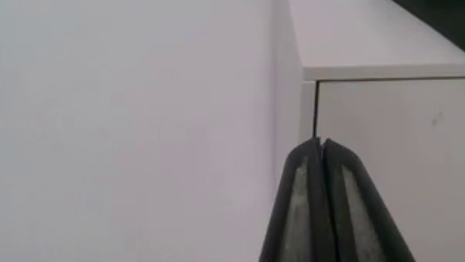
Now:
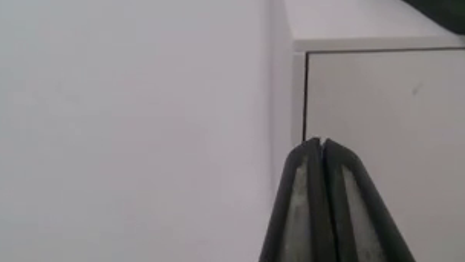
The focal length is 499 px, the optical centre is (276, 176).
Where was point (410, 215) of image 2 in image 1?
[424, 248]
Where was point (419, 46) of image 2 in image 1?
[442, 75]
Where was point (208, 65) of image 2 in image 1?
[209, 78]
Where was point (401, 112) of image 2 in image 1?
[419, 143]
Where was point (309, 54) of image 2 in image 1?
[320, 82]
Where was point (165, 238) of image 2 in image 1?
[163, 254]
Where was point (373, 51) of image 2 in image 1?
[391, 79]
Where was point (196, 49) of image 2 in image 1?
[197, 62]
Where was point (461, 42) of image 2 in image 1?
out of view
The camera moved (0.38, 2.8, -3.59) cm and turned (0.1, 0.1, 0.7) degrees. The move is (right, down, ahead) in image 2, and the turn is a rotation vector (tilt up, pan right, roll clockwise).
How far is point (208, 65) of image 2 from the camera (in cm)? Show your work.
Same point in image 1: (209, 78)
Lens distortion: small
Corrected for the turn = (209, 78) rotated by (-0.1, -0.1, -0.7) degrees = (207, 80)
Disparity in y = 80 − 65 = 15 px
Pixels from centre = 80 − 176 = -96 px
Depth = (focal length × move down − pixels from centre × move ahead) / disparity = (499 × 2.8 − (-96) × (-3.59)) / 15 = (1397.2 − 344.64) / 15 = 1052.56 / 15 = 70.2 cm
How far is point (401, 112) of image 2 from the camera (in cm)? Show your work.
Same point in image 1: (419, 143)
Lens distortion: small
Corrected for the turn = (419, 143) rotated by (-0.1, -0.1, -0.7) degrees = (418, 142)
Disparity in y = 142 − 112 = 30 px
Pixels from centre = 142 − 176 = -34 px
Depth = (focal length × move down − pixels from centre × move ahead) / disparity = (499 × 2.8 − (-34) × (-3.59)) / 30 = (1397.2 − 122.06) / 30 = 1275.14 / 30 = 42.5 cm
